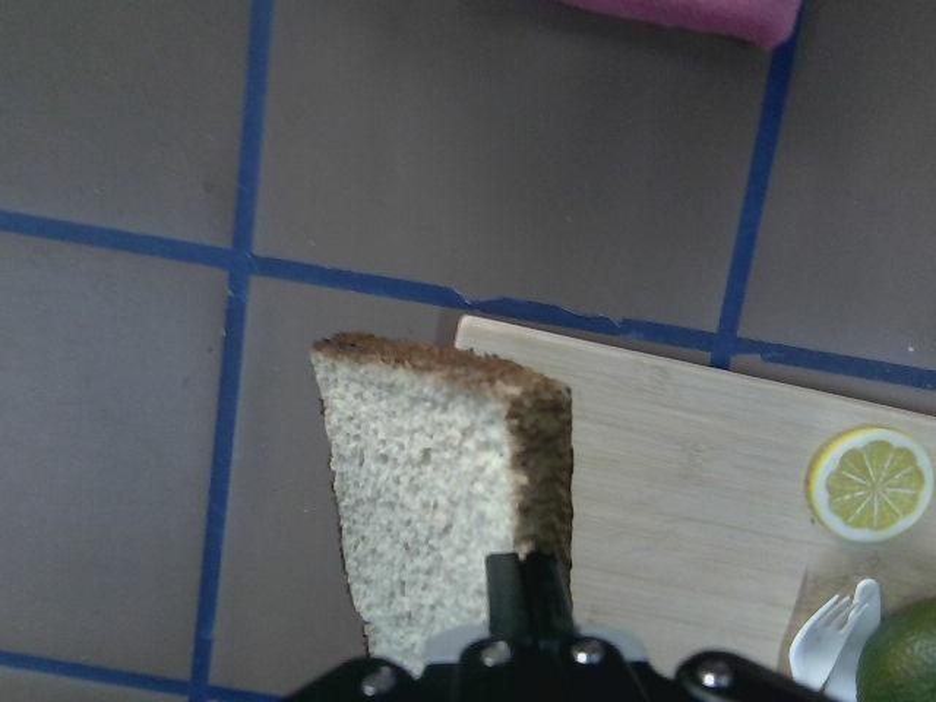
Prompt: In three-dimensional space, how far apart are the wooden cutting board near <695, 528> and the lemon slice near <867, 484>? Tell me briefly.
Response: roughly 0.089 metres

